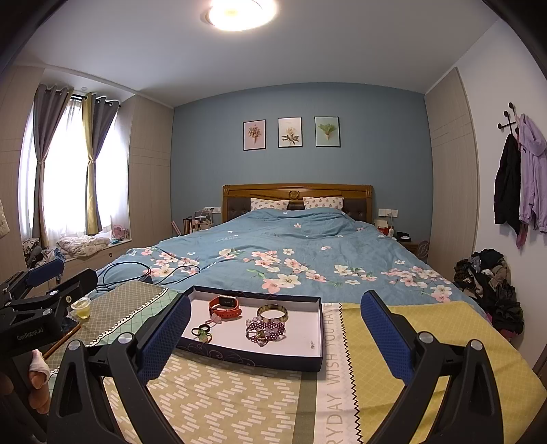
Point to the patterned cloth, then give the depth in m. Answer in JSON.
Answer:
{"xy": [401, 324], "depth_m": 0.073}

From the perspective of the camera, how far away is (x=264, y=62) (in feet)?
5.494

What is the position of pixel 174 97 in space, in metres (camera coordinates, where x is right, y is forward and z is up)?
(-1.407, 2.224, 1.962)

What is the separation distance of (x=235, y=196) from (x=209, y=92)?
5.153 feet

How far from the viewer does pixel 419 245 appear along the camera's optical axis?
2160mm

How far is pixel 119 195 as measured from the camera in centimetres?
207.7

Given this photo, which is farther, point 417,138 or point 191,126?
point 191,126

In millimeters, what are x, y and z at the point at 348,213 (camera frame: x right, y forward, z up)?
(811, 2203, 253)

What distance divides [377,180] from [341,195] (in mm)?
515

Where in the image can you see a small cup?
[81,306]

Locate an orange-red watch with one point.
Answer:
(225,306)

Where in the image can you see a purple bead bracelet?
(265, 329)

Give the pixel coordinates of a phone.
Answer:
(67, 330)

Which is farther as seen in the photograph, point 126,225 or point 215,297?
point 126,225

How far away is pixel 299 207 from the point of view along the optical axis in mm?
2293

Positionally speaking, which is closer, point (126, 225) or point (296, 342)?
point (296, 342)

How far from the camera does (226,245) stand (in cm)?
116.1

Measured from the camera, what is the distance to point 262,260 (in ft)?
2.894

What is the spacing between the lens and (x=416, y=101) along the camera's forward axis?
182.9 centimetres

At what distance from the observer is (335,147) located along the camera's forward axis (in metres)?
2.231

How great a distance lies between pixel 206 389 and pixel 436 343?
273mm

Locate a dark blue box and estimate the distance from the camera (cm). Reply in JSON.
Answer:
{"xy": [253, 357], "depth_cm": 26.1}

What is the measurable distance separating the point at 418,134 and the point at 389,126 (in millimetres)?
408
